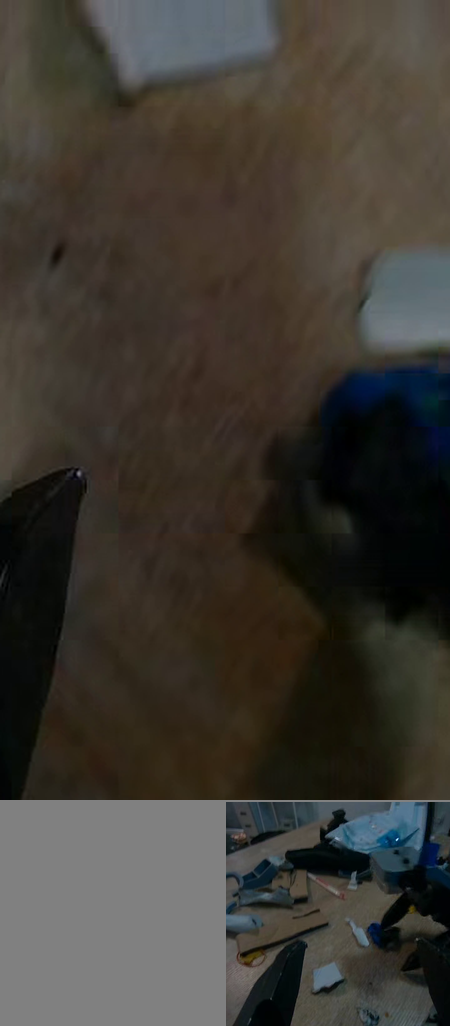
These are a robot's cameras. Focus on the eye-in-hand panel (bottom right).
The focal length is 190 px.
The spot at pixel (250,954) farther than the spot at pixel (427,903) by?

About 8.1 cm.

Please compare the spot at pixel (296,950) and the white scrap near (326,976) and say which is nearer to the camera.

Should be the spot at pixel (296,950).

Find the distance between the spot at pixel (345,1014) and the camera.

21.6 cm.

